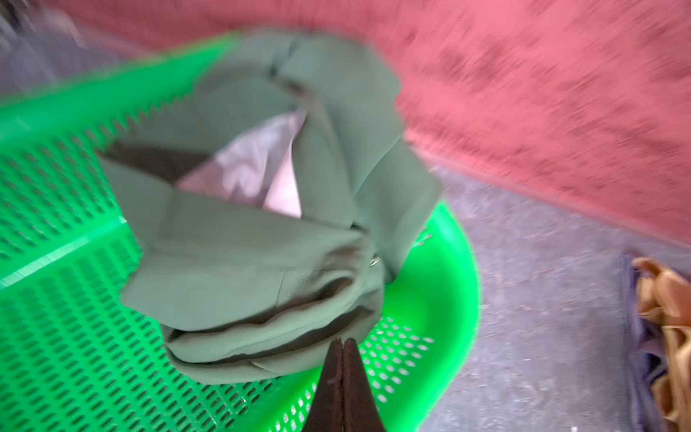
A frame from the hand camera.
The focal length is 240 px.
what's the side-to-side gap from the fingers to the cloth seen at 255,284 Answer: 61 mm left
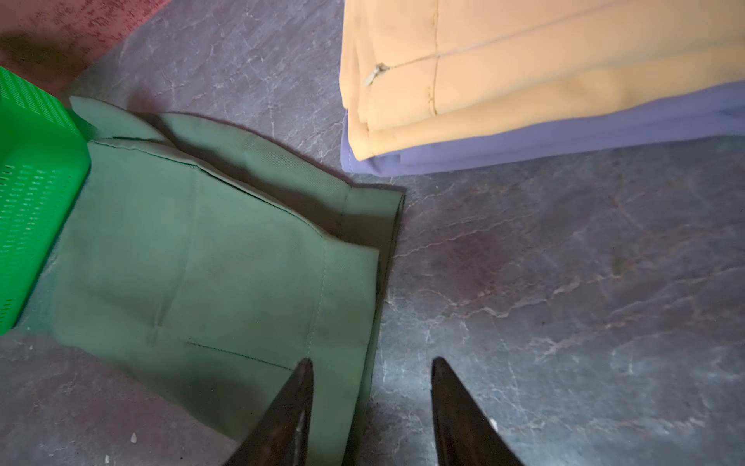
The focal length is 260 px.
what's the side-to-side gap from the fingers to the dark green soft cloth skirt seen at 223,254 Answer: 122 mm left
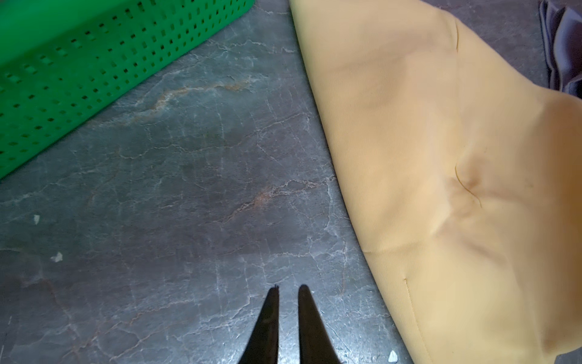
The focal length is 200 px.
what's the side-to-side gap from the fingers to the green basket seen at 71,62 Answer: 117 mm left
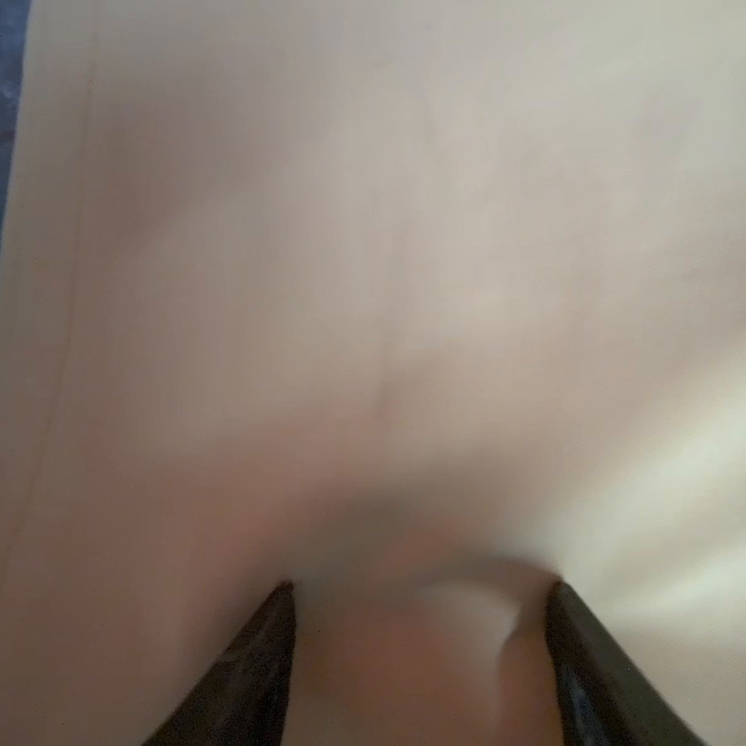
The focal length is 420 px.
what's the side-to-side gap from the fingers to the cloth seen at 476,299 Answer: 14 mm right
